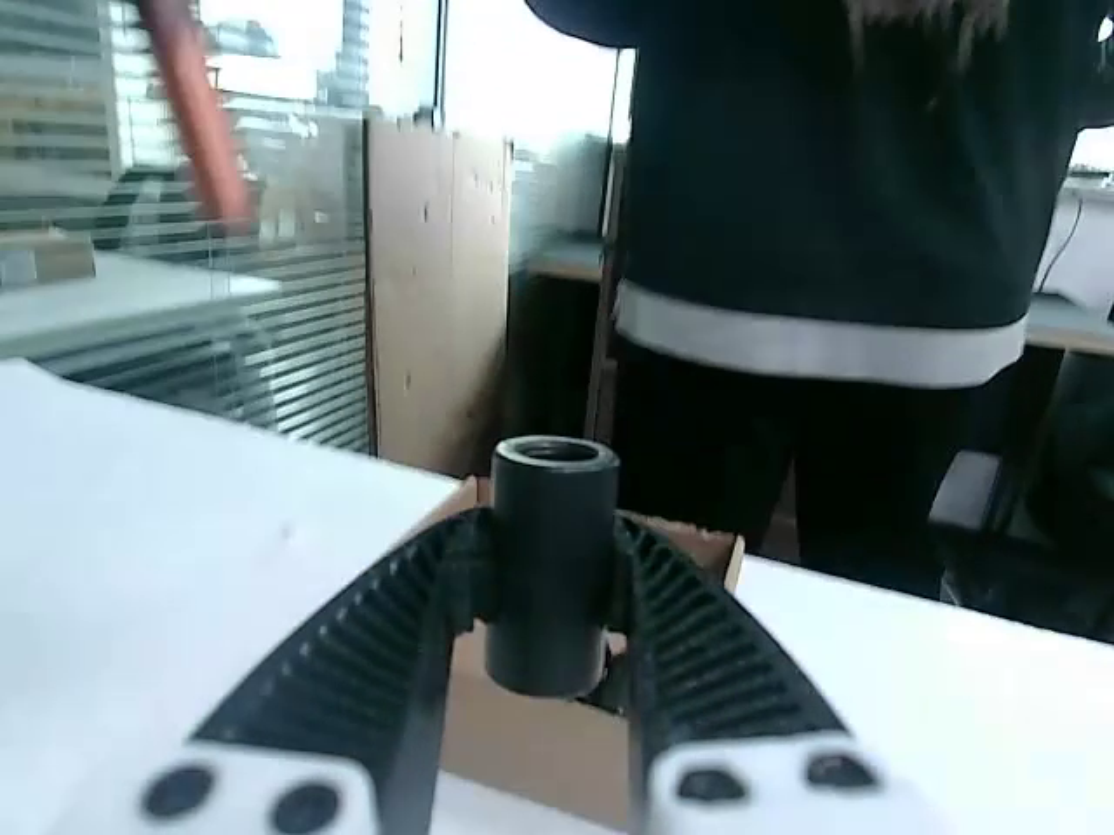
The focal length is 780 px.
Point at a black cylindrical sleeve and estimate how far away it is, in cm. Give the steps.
Position in the image: (556, 557)
Opposite edges: (549, 696), (556, 437)
Apparent span = √((556 - 549)² + (696 - 437)²) = 259 px
True span ≈ 4.5 cm
Depth = focal length × true span / apparent span = 780 × 4.5 / 259 = 13.6 cm
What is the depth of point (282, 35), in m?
0.958
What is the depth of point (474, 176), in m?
1.288
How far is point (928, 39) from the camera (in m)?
0.603
